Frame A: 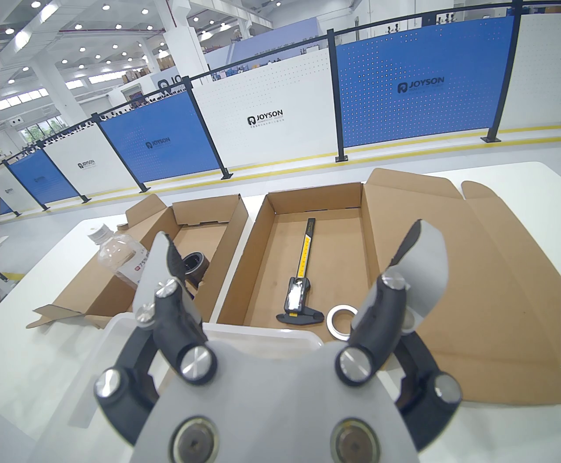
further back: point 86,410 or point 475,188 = Point 475,188.
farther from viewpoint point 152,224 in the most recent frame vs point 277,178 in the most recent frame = Point 277,178 in the most recent frame.
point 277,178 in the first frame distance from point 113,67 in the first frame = 400 centimetres.
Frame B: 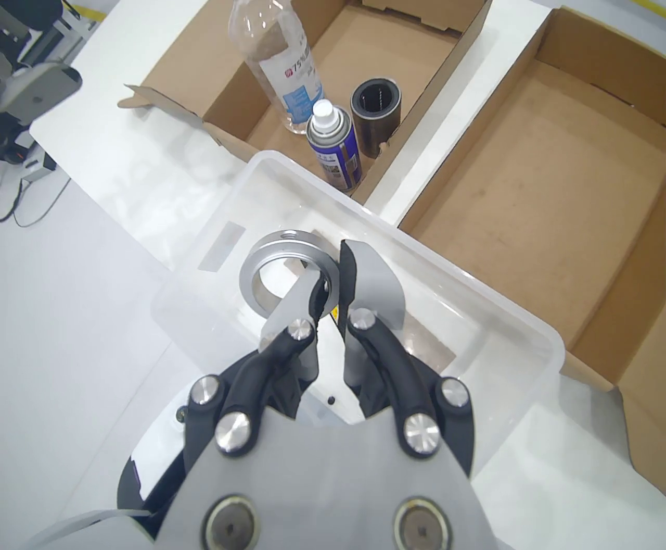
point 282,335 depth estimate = 8 centimetres.
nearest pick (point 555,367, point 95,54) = Point 555,367.
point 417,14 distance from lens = 31 centimetres.
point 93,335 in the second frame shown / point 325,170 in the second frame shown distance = 164 centimetres.
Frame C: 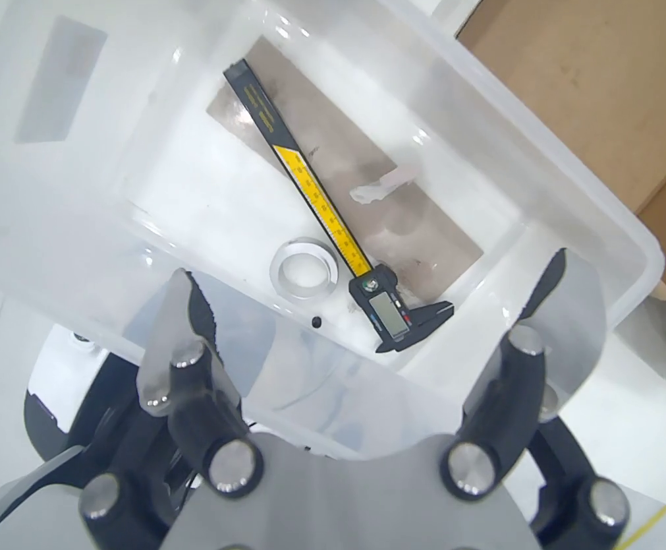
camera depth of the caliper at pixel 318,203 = 21 centimetres.
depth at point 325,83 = 19 centimetres.
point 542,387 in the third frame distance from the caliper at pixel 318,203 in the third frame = 17 centimetres.
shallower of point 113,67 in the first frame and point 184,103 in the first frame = Point 184,103 in the first frame.
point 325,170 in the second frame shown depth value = 27 centimetres.
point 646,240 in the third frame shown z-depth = 13 centimetres.
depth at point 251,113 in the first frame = 225 centimetres.
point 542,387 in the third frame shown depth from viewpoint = 7 centimetres.
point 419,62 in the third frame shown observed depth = 13 centimetres.
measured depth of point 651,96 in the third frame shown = 19 centimetres.
